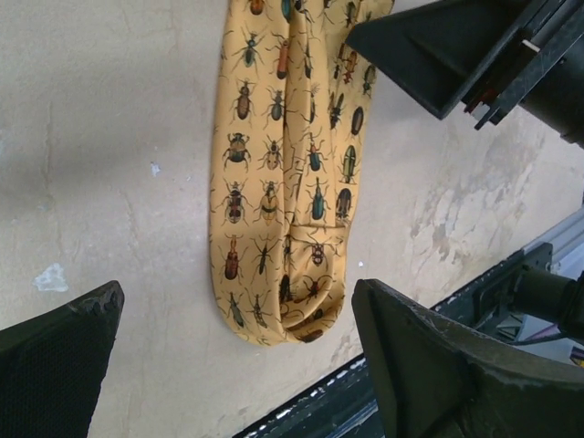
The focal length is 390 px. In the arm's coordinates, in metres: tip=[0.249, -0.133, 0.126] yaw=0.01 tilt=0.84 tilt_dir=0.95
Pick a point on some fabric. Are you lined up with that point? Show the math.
Fabric: pixel (296, 79)
Spot straight below the gripper: (150, 233)
Error right in the picture ≈ 0.099 m
Error up in the picture ≈ 0.098 m
Picture right, in the arm's axes = (cos(yaw), sin(yaw)) = (cos(0.01), sin(0.01)) = (1.000, 0.010)
Picture up, in the arm's axes = (-sin(yaw), cos(yaw)) = (-0.010, 1.000)
Move = error right × picture right + error up × picture up = 0.099 × (1.000, 0.010) + 0.098 × (-0.010, 1.000) = (0.098, 0.099) m
Goal = tip + move = (0.249, -0.133) + (0.098, 0.099) = (0.347, -0.034) m
Distance to move = √(0.098² + 0.099²) = 0.139 m
Lined up (within 0.02 m)? 0.139 ≥ 0.02, so no
